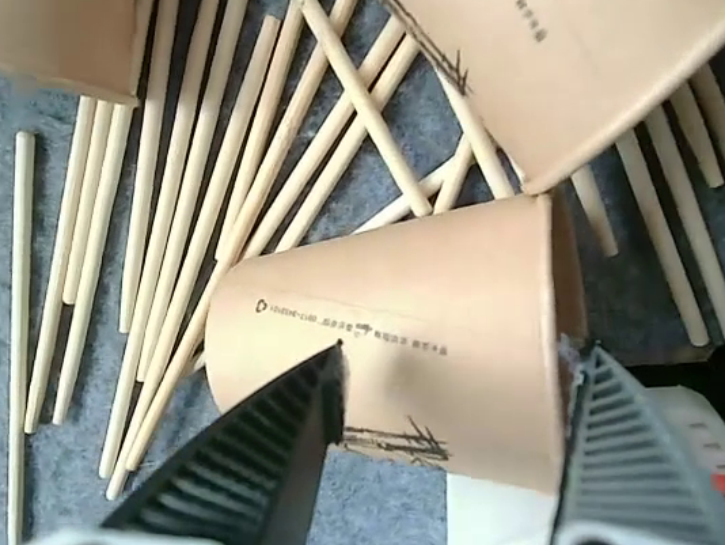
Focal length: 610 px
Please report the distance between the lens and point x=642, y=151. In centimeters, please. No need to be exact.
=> about 18 centimeters
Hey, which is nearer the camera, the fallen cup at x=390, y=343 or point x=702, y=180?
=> the fallen cup at x=390, y=343
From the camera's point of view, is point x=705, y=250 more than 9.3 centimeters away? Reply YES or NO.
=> YES
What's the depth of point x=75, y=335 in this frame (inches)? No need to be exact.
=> about 9 inches
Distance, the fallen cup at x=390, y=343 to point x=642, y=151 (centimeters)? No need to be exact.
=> about 10 centimeters
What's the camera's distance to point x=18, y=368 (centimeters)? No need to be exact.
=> about 23 centimeters
